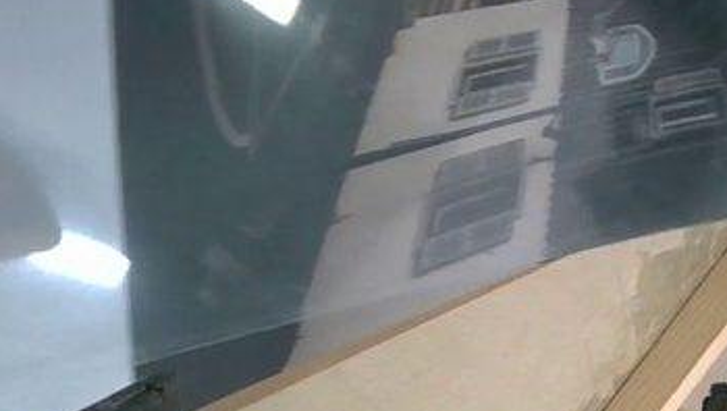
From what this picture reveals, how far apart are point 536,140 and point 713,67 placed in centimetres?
7.5

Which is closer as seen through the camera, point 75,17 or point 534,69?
point 75,17

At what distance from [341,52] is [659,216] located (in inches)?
6.43

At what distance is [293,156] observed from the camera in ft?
0.610

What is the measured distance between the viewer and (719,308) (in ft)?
1.196

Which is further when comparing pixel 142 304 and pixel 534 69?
pixel 534 69

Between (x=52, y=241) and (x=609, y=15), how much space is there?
0.459 ft

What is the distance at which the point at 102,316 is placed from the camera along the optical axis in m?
0.181

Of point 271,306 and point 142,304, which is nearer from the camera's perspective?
point 142,304

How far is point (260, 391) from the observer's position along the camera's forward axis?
22.5 centimetres

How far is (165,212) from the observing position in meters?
0.176

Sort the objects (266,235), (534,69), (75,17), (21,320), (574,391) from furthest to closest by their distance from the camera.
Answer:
(574,391)
(534,69)
(266,235)
(21,320)
(75,17)

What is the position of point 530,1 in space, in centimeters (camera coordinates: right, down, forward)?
(3.8, -4.6, 20.2)

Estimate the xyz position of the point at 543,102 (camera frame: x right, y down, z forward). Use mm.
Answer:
(46, -26, 225)

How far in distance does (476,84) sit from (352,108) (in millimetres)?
35

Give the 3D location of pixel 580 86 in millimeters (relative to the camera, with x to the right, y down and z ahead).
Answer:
(57, -31, 231)

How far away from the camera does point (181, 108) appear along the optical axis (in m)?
0.165

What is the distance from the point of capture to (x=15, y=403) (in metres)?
0.182

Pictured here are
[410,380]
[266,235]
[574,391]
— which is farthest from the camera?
[574,391]

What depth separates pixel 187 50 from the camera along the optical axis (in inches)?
6.27

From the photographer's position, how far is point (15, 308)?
0.170m

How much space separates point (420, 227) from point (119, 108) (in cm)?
8.8
